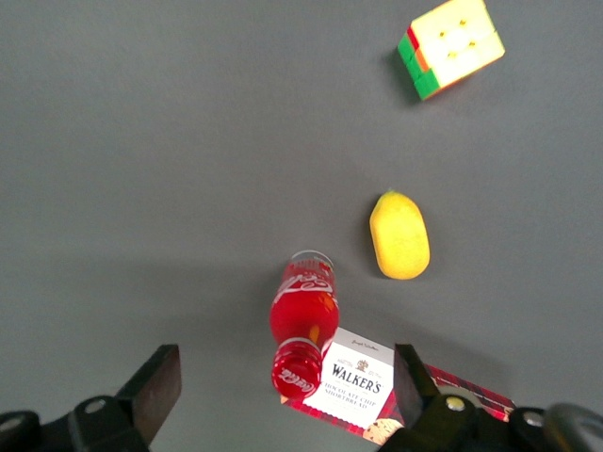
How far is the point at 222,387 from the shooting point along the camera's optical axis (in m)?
0.401

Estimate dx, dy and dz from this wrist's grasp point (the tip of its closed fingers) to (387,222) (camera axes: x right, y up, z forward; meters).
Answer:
(0.082, 0.057, 0.167)

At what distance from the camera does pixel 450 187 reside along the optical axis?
1.178 ft

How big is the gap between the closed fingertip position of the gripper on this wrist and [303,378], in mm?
50

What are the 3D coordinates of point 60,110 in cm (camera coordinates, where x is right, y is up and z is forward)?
(-24.3, 11.5, 35.7)

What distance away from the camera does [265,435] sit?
0.409m

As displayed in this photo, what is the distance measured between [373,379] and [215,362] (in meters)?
0.171

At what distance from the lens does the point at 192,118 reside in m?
0.355

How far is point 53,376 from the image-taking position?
1.325 ft

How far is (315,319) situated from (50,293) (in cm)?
31.7

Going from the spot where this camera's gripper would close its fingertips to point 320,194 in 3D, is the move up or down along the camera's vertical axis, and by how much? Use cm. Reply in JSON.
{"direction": "up", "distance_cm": 8.5}

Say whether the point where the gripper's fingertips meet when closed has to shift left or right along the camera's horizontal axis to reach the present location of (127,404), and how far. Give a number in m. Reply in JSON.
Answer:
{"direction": "left", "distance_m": 0.043}

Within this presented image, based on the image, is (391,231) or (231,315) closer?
(391,231)

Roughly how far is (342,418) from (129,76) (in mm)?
395

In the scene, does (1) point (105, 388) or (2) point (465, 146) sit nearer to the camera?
(2) point (465, 146)

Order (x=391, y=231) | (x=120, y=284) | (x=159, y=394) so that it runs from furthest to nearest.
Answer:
(x=120, y=284) → (x=391, y=231) → (x=159, y=394)

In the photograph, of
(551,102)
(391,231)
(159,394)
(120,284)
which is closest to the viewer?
(159,394)

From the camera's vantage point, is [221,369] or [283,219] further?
[221,369]

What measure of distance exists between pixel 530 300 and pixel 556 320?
36 millimetres

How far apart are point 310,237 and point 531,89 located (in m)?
0.255

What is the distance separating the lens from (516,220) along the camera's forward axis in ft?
1.189

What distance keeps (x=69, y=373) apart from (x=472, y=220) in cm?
46.7

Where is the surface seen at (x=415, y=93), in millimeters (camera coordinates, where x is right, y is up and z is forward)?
(104, 127, 346)

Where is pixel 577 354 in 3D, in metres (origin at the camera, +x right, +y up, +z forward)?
(0.289, -0.137, 0.384)

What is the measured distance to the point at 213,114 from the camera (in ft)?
1.160

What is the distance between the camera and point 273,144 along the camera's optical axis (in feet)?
1.171

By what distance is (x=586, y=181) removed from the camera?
355 mm
